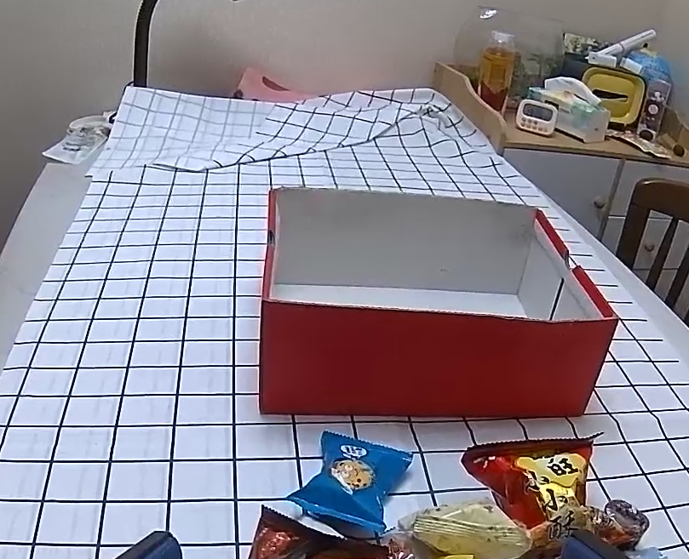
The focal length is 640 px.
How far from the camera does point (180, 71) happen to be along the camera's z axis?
126.6 centimetres

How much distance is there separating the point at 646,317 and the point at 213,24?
100.4cm

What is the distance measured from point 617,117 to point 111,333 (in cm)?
125.1

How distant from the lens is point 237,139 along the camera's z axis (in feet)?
3.55

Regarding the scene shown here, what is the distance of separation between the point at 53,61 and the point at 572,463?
122.6cm

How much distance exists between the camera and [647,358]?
0.63m

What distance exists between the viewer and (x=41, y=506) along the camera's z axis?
39.6cm

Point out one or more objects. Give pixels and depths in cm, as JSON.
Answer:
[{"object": "pale yellow packet", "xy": [469, 531], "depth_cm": 35.4}, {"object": "empty red box", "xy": [431, 356], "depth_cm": 47.7}, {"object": "cluttered cabinet", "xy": [584, 118], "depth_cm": 121.0}, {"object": "blue cookie packet", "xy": [352, 480], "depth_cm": 40.5}, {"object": "red-orange packet", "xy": [537, 480], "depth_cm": 38.0}, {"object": "checked cloth", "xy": [107, 365], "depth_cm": 53.9}]

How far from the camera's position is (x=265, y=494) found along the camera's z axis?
1.412ft

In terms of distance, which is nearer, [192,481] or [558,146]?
[192,481]

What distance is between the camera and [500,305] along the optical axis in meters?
0.68

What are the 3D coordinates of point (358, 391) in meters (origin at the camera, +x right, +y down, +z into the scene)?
(0.011, 0.088, 0.495)

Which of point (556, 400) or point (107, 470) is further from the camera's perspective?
point (556, 400)

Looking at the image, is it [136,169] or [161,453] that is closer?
[161,453]

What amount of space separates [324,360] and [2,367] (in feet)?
1.00

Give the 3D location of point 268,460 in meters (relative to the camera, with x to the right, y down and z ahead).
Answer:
(-0.057, 0.134, 0.460)

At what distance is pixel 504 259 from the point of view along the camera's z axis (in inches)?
26.89

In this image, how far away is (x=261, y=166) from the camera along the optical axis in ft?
3.23
